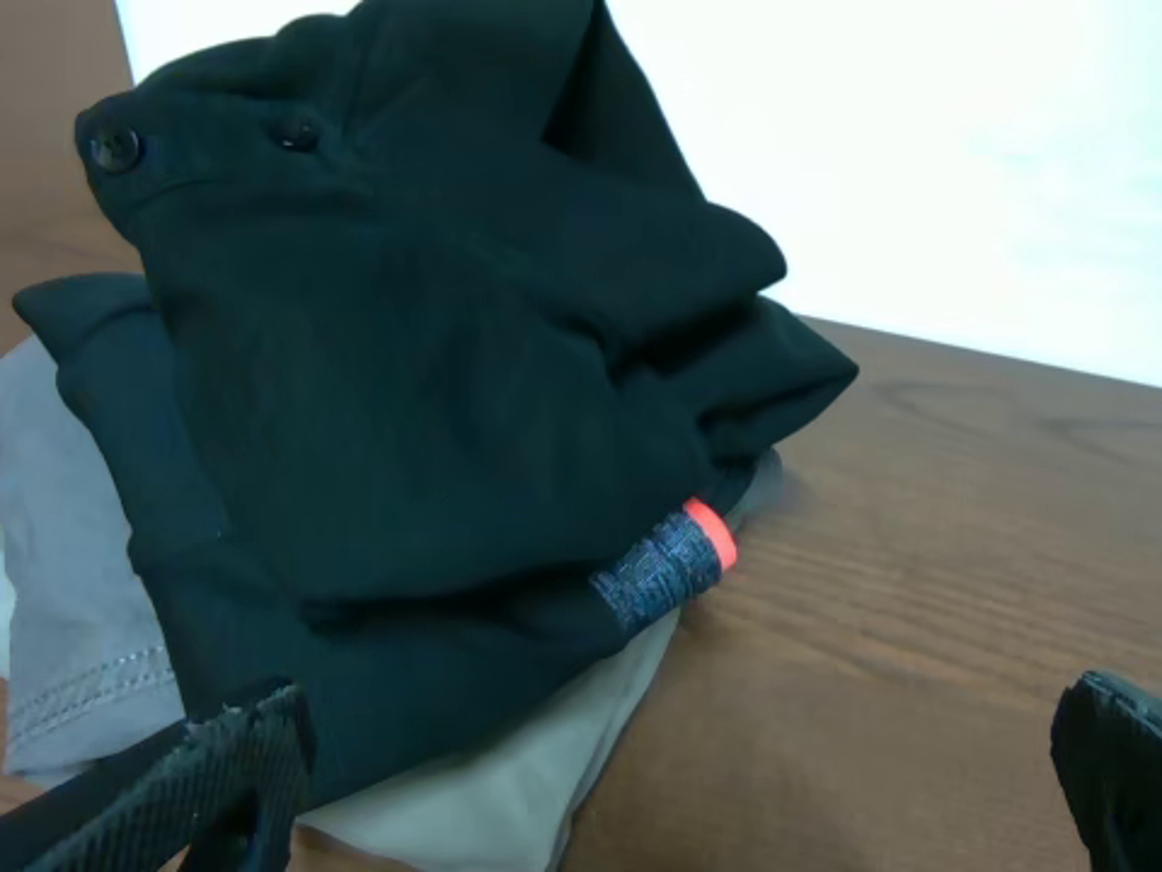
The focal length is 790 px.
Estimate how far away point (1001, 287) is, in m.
0.577
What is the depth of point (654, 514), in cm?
21.5
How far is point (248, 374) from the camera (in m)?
0.178
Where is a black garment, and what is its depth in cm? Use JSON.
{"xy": [475, 359], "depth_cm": 18.8}
